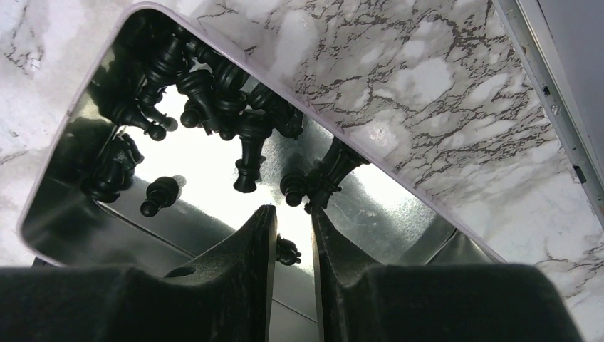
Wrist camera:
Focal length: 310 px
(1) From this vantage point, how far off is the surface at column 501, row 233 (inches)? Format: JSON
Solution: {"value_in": 7.6}
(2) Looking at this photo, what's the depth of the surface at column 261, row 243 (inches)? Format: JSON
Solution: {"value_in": 3.8}
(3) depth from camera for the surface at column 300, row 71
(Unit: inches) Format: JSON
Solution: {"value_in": 6.0}
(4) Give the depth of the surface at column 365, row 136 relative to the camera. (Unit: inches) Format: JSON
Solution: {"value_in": 6.6}
